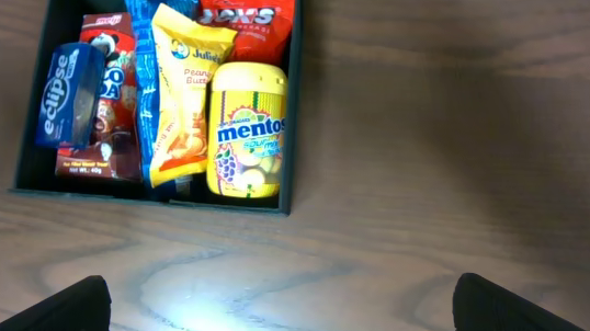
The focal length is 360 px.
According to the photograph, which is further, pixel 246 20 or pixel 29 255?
pixel 29 255

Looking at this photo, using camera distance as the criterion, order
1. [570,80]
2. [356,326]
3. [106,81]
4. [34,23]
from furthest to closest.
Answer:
[34,23], [570,80], [356,326], [106,81]

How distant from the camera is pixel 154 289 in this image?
0.302 m

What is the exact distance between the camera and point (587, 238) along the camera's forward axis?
0.989 feet

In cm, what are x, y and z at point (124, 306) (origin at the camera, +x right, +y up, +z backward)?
(-14.9, -12.3, -30.0)

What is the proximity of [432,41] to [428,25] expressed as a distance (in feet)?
0.052

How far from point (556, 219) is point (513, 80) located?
4.92 inches

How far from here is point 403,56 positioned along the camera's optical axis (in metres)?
0.333

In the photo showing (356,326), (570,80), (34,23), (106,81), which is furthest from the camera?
(34,23)

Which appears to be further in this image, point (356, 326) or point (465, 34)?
point (465, 34)

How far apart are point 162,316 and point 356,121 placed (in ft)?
0.791

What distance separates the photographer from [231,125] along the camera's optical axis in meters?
0.238

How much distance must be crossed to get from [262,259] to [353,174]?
4.25 inches

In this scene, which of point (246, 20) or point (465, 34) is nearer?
point (246, 20)

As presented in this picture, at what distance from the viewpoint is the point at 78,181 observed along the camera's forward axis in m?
0.270

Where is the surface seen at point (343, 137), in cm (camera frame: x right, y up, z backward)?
(4.3, 2.5, -32.1)

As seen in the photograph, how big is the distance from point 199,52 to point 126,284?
0.210 metres

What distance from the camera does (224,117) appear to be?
0.783ft

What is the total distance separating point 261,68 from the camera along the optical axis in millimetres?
240

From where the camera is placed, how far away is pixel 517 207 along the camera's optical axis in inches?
12.09

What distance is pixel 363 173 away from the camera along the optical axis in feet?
1.034

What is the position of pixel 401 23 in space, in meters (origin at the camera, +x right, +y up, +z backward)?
(0.099, 0.132, -0.338)

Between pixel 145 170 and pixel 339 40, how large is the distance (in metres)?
0.210
